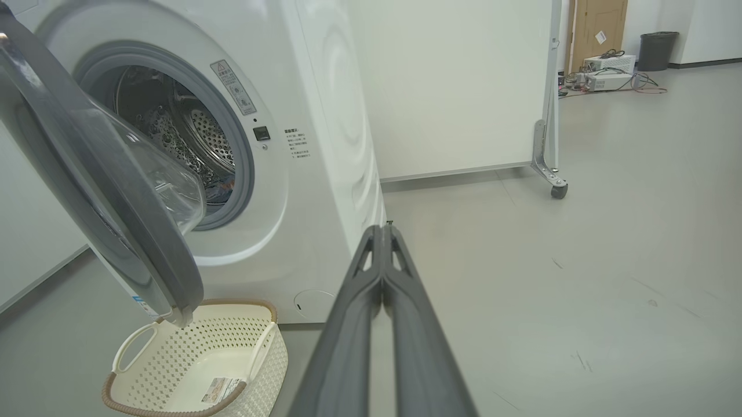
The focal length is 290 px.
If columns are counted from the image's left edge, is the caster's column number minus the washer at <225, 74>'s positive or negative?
positive
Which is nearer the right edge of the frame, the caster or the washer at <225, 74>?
the caster
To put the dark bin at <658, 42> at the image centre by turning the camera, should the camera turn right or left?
right
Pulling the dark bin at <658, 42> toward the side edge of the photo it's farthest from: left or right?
left
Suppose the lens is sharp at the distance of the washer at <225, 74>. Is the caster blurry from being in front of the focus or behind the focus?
behind the focus
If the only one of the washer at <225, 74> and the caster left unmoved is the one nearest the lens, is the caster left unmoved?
no
